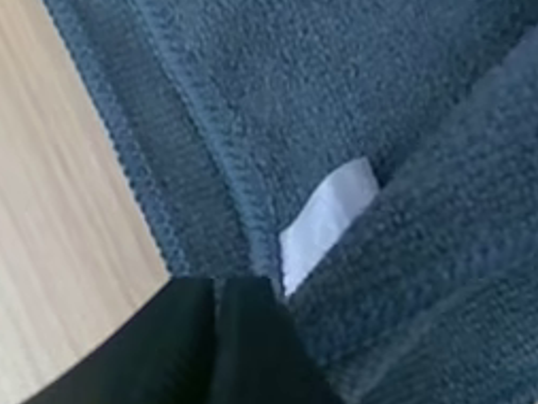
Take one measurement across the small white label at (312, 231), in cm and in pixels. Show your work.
Real size ~ 2.8 cm
Opposite edges: (280, 270), (369, 164)
Size in the image = sqrt((369 - 280)**2 + (270 - 164)**2) = 138 px
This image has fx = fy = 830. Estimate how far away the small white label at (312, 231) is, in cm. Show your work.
Depth = focal length * real size / size in the image = 830 * 2.8 / 138 = 16.8 cm
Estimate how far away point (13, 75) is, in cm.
18.1
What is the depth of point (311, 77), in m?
0.168
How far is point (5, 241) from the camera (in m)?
0.182
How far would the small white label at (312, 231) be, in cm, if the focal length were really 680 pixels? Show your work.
Depth = focal length * real size / size in the image = 680 * 2.8 / 138 = 13.8 cm
